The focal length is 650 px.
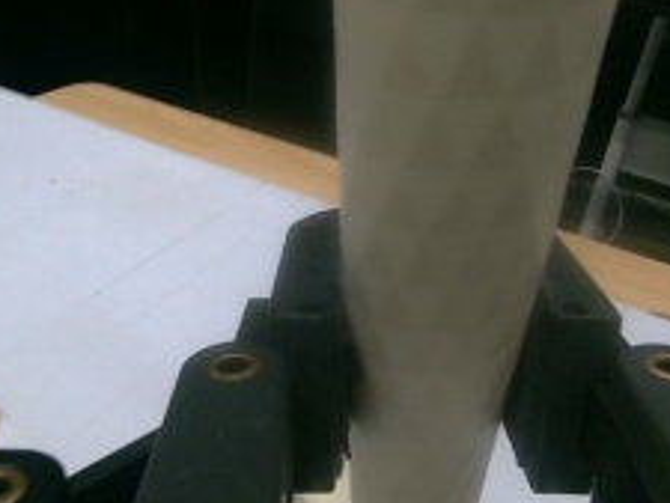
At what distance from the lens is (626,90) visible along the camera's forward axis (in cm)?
146.2

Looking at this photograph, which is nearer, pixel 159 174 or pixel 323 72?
pixel 159 174

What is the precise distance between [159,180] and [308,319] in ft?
1.240

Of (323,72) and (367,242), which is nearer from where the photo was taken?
(367,242)

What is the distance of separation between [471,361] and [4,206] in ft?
1.249

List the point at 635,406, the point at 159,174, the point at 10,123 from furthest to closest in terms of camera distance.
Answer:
the point at 10,123
the point at 159,174
the point at 635,406

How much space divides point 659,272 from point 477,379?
0.392 m

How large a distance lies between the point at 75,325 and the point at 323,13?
4.444 ft

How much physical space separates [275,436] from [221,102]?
60.69 inches

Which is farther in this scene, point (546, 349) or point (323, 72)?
point (323, 72)

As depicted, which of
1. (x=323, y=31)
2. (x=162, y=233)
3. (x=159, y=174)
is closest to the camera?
(x=162, y=233)

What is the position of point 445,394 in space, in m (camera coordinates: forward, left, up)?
(0.079, -0.014, -0.017)

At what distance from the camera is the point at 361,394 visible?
0.085 metres

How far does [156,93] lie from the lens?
1.458 metres

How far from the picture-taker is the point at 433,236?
6.5 centimetres

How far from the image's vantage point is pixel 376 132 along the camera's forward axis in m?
0.061

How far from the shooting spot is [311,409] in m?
0.080

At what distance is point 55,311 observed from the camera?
317 millimetres

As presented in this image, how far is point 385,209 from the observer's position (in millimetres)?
66

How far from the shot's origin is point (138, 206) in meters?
0.403

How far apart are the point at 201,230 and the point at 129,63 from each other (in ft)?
3.720

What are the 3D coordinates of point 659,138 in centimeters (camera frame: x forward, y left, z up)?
(147.9, -76.1, 26.5)

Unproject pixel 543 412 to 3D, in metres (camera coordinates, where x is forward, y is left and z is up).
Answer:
(0.078, -0.025, -0.020)
